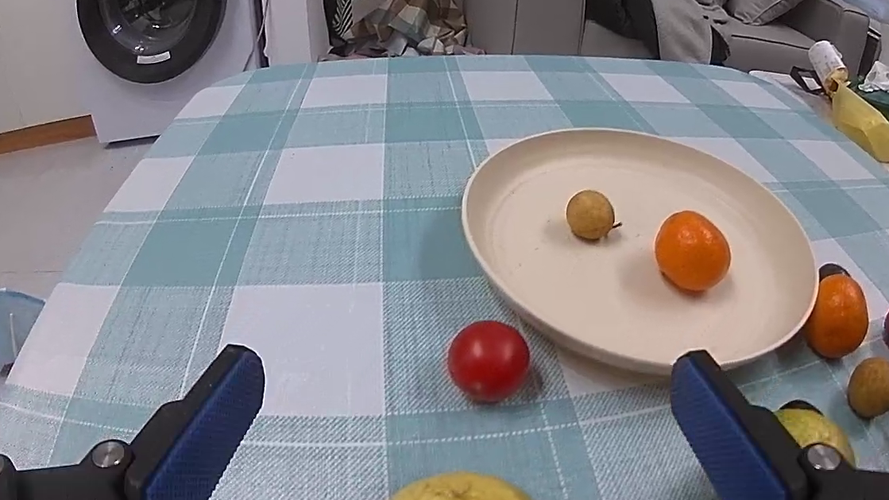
Ignore everything else; how wide is the red tomato at (489, 357)? Round it. Don't use digits.
Three centimetres
What distance separates the red tomato at (489, 357) from the camera? Round it. Don't use digits.
Eighteen centimetres
Using depth, how far is the cream plate at (604, 300) from the red tomato at (489, 357)? Round it. Don't use digits.
Eight centimetres
